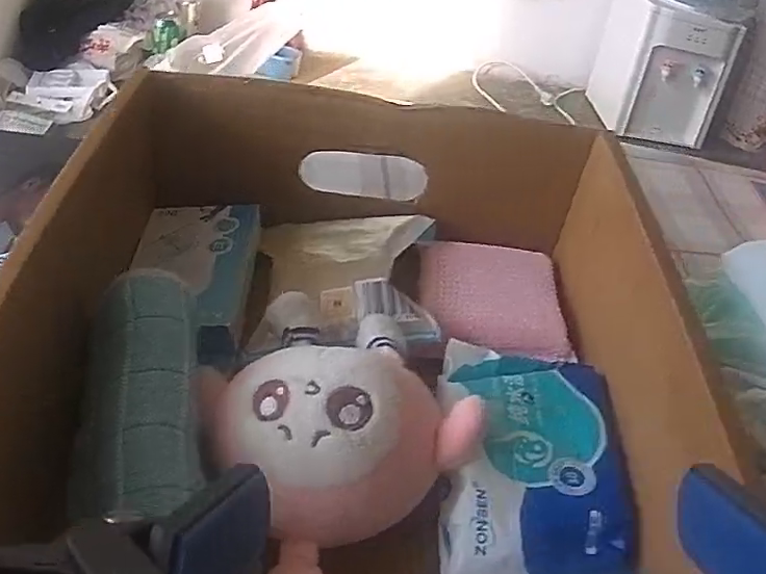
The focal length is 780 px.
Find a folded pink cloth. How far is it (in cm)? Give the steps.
Location: (493, 293)
Edges: (419, 288), (560, 309)
Span in pixels = √((560 - 419)² + (309 - 288)²) = 143 px
Real span ≈ 8.3 cm
Depth = focal length × real span / span in pixels = 780 × 8.3 / 143 = 45.3 cm
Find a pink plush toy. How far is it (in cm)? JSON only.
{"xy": [327, 440], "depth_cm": 29.2}
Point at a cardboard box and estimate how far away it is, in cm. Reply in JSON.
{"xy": [613, 210], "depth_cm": 42.5}
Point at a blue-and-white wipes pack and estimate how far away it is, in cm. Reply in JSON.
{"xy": [540, 471], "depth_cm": 33.6}
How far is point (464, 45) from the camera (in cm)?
198.6
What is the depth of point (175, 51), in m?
1.552
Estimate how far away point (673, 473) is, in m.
0.312
